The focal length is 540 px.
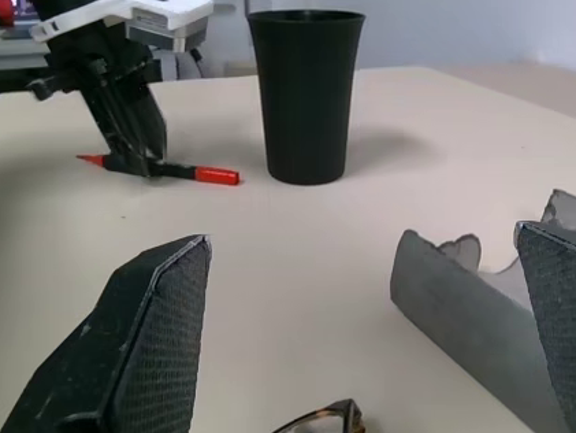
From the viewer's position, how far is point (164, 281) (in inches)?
3.14

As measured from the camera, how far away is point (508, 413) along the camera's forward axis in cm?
20.1

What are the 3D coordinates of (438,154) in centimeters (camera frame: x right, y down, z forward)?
(12.8, -5.3, 46.0)

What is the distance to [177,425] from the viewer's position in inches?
3.12

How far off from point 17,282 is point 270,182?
184 mm

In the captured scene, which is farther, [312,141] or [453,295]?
[312,141]

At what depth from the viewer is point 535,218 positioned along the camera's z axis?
1.167ft

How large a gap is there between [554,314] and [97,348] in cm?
7.0

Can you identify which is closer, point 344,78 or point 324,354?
point 324,354

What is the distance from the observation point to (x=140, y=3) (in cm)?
32.9

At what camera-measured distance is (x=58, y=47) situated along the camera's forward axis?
0.36 m

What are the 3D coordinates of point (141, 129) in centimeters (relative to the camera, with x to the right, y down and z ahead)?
(-10.5, -6.2, 39.5)

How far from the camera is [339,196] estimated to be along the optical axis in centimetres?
38.5

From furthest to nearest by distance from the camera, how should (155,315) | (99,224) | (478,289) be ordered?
(99,224) → (478,289) → (155,315)

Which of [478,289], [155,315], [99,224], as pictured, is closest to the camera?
[155,315]

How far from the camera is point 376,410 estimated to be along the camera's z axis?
204mm

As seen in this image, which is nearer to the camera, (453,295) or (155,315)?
(155,315)

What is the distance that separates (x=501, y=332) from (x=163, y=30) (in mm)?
254

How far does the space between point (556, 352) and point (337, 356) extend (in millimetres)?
153

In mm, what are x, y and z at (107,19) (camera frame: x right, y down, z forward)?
(-114, -124, 346)

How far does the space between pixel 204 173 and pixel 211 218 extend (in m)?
0.06

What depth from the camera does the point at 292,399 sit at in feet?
0.69

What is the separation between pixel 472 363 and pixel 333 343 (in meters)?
0.06
